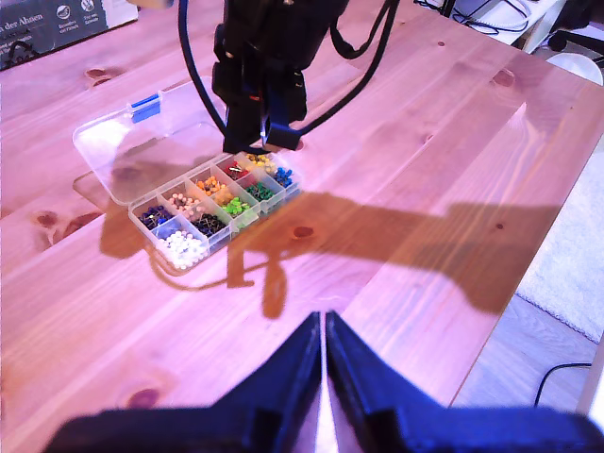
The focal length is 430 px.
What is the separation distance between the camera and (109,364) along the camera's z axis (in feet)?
0.838

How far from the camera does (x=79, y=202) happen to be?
1.074 ft

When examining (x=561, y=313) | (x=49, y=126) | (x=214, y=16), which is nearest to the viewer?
(x=49, y=126)

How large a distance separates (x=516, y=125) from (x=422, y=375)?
1.014 feet

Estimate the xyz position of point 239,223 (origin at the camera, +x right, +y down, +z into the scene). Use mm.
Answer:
(-52, -6, 317)

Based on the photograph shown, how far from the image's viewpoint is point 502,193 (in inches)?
15.16

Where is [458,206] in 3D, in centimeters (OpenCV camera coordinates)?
(12.9, -2.2, 37.0)

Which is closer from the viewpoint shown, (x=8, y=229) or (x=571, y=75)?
(x=8, y=229)

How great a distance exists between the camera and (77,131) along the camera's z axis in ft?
1.018

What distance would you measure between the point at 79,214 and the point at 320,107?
0.244 m

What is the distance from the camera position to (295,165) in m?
0.379

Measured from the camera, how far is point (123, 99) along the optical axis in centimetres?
40.8

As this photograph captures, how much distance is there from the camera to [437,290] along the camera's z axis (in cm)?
31.3

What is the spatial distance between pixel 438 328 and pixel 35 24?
0.458 m

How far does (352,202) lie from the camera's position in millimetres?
358

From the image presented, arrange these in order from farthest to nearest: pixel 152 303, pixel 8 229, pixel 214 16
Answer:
pixel 214 16
pixel 8 229
pixel 152 303

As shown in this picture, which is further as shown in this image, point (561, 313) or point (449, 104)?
point (561, 313)

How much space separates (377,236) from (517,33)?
1.647 m

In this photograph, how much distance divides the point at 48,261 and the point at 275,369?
262mm

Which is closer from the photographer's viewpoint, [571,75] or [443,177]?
[443,177]

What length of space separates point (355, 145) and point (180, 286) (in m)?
0.209

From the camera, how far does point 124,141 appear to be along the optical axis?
35.0cm

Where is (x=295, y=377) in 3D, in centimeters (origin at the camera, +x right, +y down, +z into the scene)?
(-0.3, 3.1, 9.0)
